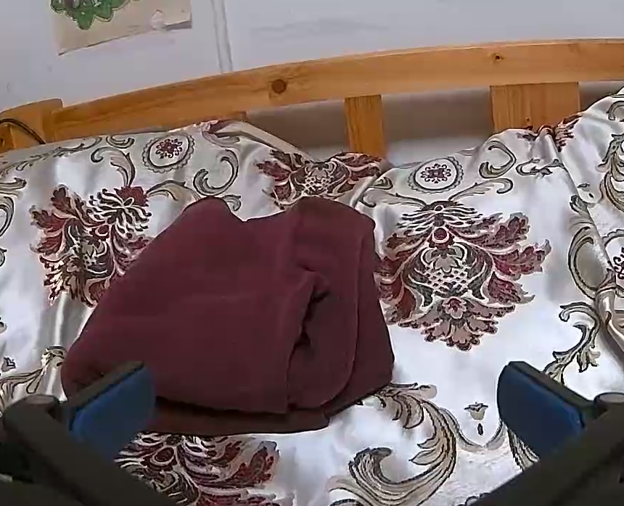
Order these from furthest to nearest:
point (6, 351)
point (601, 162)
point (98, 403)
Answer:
1. point (601, 162)
2. point (6, 351)
3. point (98, 403)

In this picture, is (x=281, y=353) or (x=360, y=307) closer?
(x=281, y=353)

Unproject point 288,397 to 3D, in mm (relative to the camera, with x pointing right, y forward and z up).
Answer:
(-15, 323, -89)

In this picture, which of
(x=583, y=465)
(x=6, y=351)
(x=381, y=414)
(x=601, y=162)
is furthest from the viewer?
(x=601, y=162)

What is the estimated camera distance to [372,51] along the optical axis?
25.99 inches

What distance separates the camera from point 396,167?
0.651 m

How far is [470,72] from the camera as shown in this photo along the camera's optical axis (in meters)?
0.634

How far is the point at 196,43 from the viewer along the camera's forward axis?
76.2 cm

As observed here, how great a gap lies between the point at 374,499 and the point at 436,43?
61.9 cm

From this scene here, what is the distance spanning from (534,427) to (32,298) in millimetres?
477

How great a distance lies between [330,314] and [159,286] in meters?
0.133

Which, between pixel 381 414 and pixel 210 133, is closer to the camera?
pixel 381 414

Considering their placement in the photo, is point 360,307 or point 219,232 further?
point 219,232

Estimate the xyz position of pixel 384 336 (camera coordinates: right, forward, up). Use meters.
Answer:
(0.050, 0.366, -0.057)

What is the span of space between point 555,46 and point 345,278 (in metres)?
0.450

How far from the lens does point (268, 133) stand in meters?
0.721

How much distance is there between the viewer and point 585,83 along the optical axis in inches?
23.92

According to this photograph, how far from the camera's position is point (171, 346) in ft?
1.092

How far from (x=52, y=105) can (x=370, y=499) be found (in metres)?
0.787

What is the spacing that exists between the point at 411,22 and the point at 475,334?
48.4 cm

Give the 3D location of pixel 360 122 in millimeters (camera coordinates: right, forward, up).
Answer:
(63, 689, 171)

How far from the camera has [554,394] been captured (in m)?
0.102

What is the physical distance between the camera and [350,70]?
66.8cm
